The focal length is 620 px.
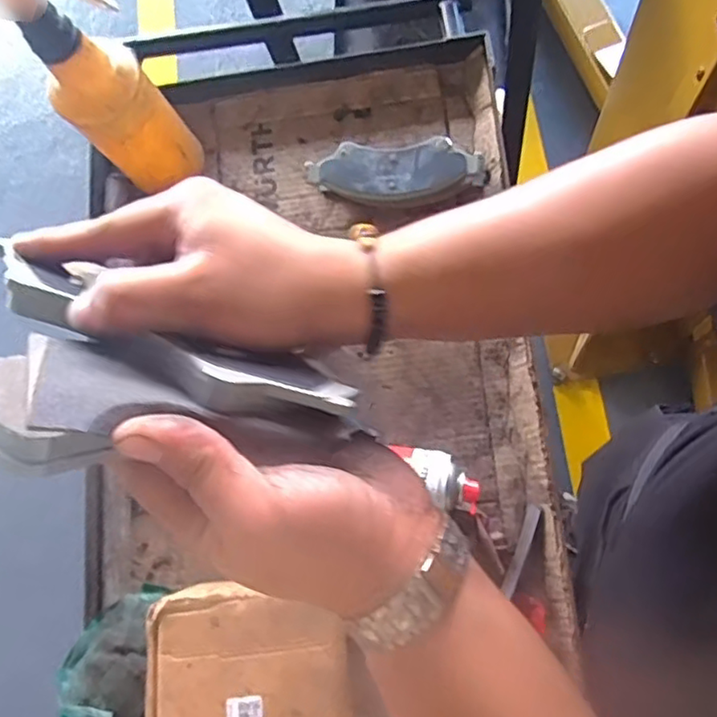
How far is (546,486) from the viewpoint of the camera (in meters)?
0.566

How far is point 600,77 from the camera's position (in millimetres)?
1377

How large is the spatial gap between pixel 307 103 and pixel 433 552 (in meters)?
0.606

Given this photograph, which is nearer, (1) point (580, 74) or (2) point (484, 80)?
(2) point (484, 80)

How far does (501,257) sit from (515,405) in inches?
13.97

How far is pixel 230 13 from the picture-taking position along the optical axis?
1.756 m

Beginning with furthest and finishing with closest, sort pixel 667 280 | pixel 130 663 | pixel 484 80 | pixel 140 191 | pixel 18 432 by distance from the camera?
pixel 140 191 > pixel 484 80 > pixel 130 663 > pixel 667 280 > pixel 18 432

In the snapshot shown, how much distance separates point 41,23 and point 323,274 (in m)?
0.421

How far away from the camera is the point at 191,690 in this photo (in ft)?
1.761

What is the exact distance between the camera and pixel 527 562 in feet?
1.874

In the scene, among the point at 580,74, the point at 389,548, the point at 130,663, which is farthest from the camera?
the point at 580,74

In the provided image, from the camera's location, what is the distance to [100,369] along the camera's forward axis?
0.253m

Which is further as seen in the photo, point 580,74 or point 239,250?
point 580,74

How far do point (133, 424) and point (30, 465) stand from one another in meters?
0.033

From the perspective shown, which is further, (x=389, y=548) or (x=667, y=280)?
(x=667, y=280)

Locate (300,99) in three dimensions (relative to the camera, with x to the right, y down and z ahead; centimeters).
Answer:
(-6.1, -29.7, 72.6)

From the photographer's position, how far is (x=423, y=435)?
629 millimetres

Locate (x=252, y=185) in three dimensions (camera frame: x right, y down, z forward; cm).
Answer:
(-11.4, -19.5, 71.9)

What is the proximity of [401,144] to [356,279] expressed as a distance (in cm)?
46.8

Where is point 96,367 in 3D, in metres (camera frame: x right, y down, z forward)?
(-0.099, 0.004, 0.254)

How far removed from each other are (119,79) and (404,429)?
1.360ft

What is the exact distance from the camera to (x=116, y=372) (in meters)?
0.253

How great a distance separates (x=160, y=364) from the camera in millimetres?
261
